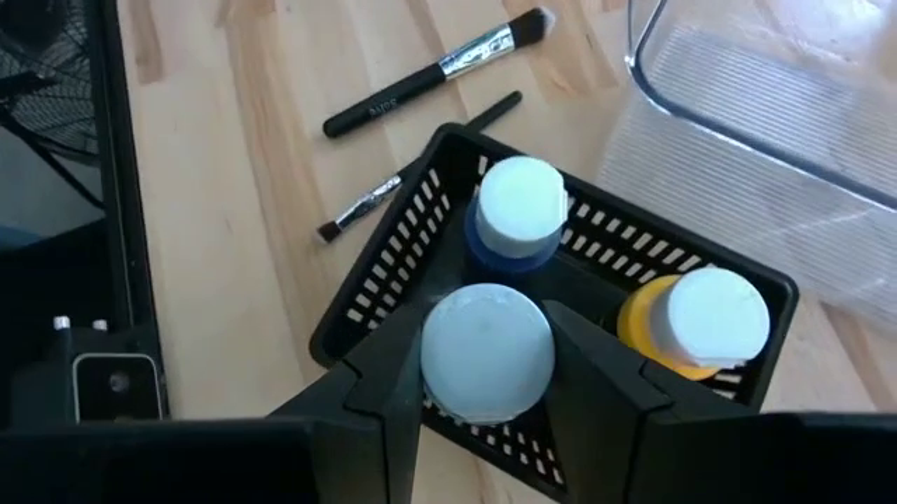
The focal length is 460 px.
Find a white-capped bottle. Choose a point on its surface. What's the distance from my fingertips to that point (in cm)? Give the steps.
Where the fingertips would meet: pixel (492, 327), depth ~ 10.9 cm
White-capped bottle: pixel (487, 352), depth ~ 9.0 cm
Forward = object depth - fingertip depth = 9.0 - 10.9 = -1.9 cm
Right of the fingertips ~ -0.3 cm
Down from the fingertips ~ 0.1 cm
Distance = sqrt(forward**2 + right**2 + down**2) = sqrt((-1.9)**2 + (-0.3)**2 + 0.1**2) = 1.9 cm
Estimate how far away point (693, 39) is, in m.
0.262
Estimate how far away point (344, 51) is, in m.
0.270
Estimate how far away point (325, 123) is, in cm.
24.8
